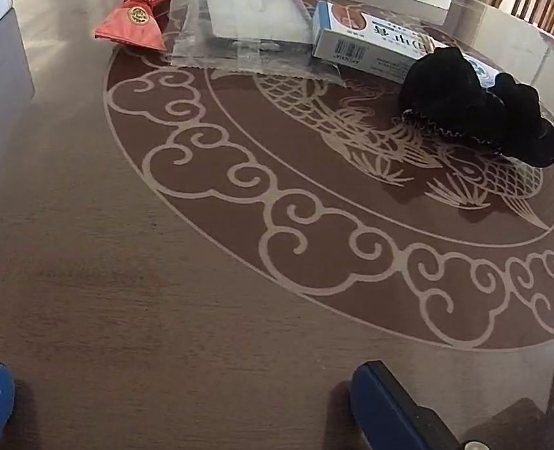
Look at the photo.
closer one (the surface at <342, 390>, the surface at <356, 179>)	The surface at <342, 390>.
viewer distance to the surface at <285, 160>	177mm.
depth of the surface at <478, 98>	188mm.
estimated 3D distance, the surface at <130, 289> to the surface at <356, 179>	109mm.
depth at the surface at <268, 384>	115mm.
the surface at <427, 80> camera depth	196mm.
